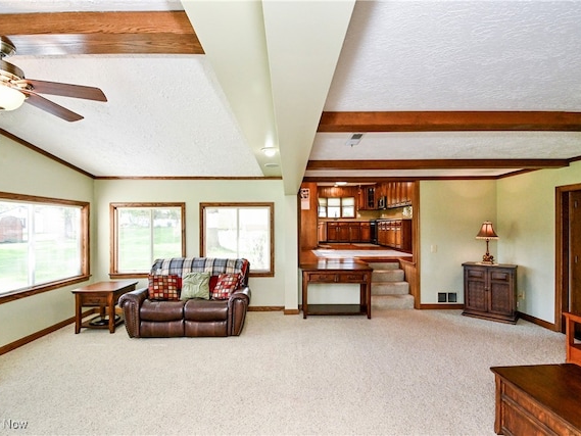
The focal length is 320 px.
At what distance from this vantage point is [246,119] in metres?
2.25

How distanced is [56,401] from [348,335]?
3161mm

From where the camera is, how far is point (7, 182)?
12.8ft

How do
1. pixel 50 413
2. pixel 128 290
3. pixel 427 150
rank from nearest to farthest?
pixel 50 413 < pixel 427 150 < pixel 128 290

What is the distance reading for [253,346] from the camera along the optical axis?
3905 millimetres

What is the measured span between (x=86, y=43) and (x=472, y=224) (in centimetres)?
586

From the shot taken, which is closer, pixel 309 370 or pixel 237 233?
pixel 309 370

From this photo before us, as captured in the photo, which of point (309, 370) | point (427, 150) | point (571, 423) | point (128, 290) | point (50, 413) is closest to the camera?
point (571, 423)

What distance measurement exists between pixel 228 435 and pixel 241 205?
3766 mm

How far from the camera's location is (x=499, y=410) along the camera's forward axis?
86.4 inches

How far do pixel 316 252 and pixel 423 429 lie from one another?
5628mm

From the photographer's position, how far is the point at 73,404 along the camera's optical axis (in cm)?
270

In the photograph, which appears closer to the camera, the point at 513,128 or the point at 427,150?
the point at 513,128

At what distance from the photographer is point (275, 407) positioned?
103 inches

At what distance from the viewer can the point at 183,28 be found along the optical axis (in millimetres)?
1623

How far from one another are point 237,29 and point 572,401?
2597mm

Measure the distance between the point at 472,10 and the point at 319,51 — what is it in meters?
0.81

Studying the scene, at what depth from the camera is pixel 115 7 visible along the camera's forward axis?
1.63m

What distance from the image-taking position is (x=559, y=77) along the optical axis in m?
1.95

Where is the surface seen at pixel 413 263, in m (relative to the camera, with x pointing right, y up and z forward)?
(2.24, -0.84, 5.75)

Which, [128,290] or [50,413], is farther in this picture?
[128,290]

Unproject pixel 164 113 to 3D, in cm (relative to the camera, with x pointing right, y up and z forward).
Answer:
(-133, 111, 340)

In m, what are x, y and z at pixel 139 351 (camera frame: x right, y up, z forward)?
(-1.79, -1.59, 3.79)
